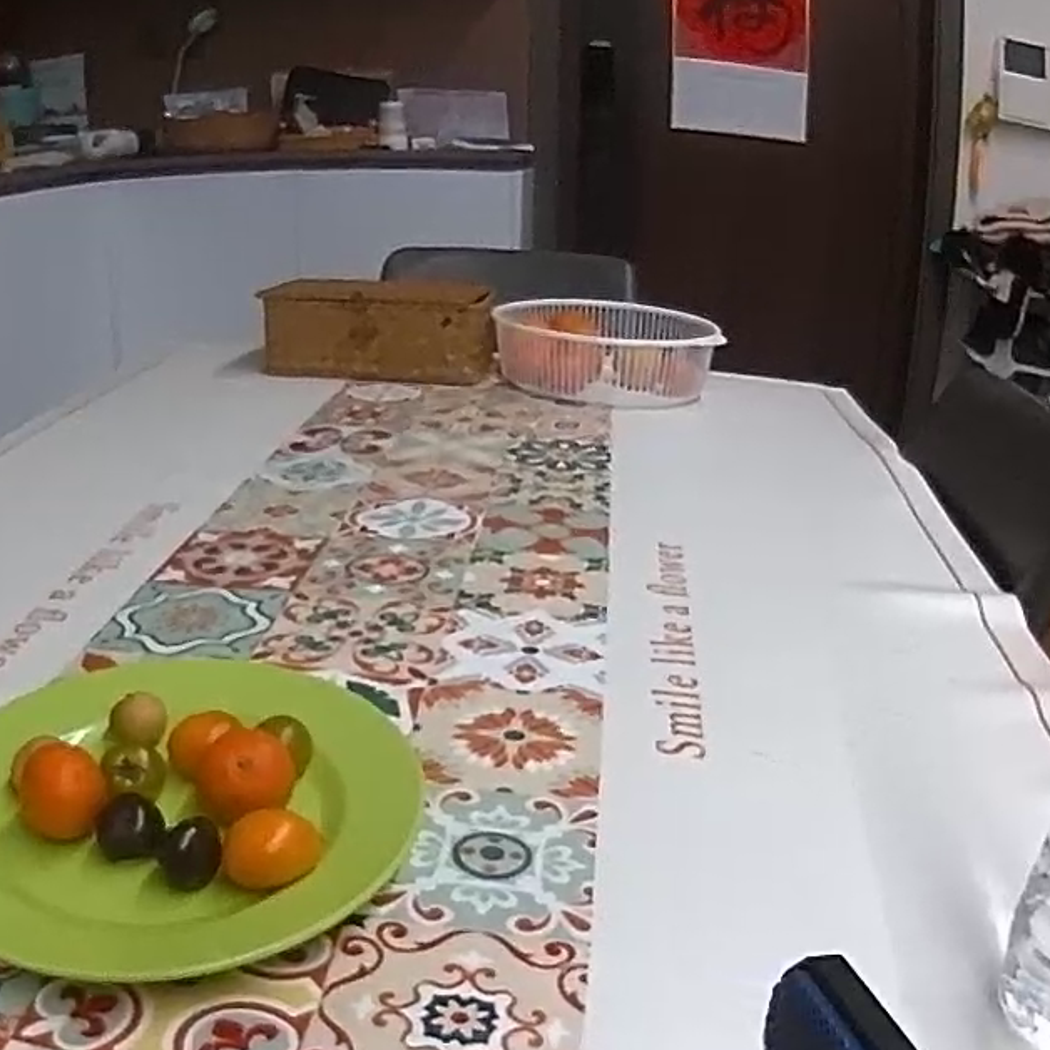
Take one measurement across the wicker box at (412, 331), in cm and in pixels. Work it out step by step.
Real size ≈ 25.7 cm
Edges: (266, 331), (492, 331)
Apparent size = 492 − 266 = 226 px
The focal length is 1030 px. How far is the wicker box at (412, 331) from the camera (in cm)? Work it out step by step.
Distance from the camera = focal length × real size ÷ apparent size = 1030 × 25.7 ÷ 226 = 117.1 cm
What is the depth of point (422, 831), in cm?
42.9
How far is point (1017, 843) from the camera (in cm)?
40.7
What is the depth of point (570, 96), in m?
2.092
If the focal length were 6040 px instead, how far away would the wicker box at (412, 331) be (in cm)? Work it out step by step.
Distance from the camera = focal length × real size ÷ apparent size = 6040 × 25.7 ÷ 226 = 686.8 cm
